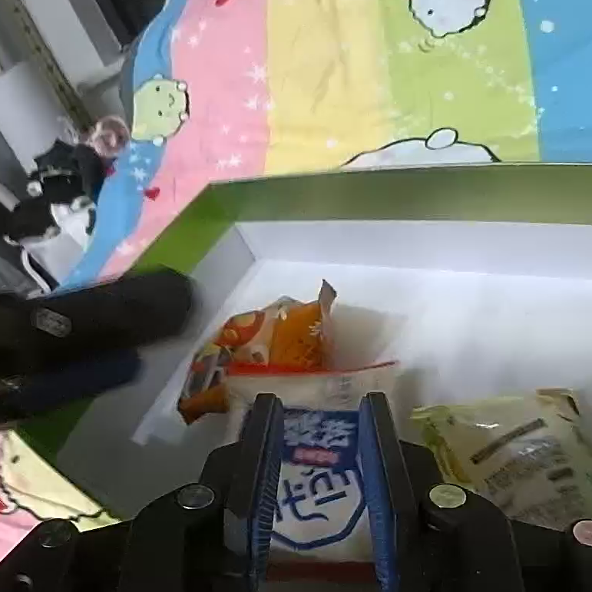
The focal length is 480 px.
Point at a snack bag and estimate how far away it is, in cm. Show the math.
Position in the image: (282, 336)
Endpoints: (184, 383), (328, 319)
Size in pixels = √((328 - 184)² + (383 - 319)²) = 158 px
Real size ≈ 7.0 cm
Distance from the camera = focal length × real size / size in pixels = 480 × 7.0 / 158 = 21.3 cm
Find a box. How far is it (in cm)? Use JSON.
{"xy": [487, 277], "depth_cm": 24.9}
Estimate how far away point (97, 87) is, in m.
1.08
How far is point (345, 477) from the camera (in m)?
0.16
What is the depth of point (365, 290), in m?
0.28
